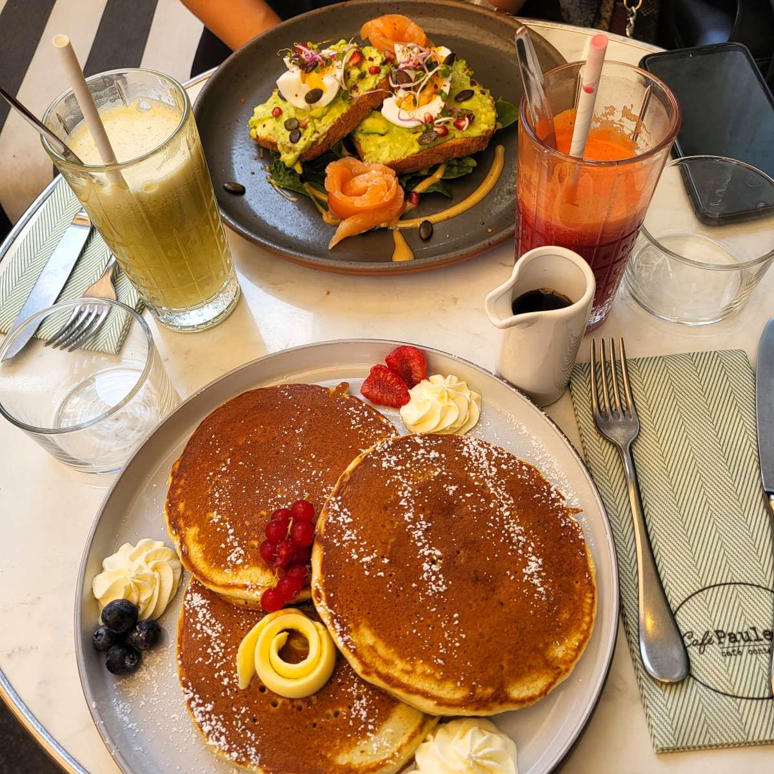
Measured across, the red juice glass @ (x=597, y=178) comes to 76 mm.
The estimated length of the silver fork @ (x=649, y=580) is 177 mm.
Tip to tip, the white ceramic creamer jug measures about 81 mm.
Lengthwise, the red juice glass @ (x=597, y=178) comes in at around 145 mm.
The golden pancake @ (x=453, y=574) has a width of 150 mm.
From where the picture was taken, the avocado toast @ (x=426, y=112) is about 755 mm away.
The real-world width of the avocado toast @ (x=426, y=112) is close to 87 mm.
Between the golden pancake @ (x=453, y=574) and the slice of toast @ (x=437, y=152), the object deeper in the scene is the slice of toast.
